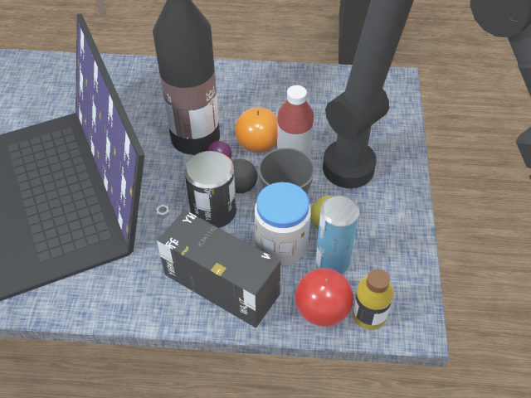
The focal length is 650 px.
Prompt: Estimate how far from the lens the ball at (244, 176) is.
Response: around 104.7 centimetres

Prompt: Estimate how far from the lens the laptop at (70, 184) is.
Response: around 108.5 centimetres

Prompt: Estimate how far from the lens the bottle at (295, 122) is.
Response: around 102.5 centimetres

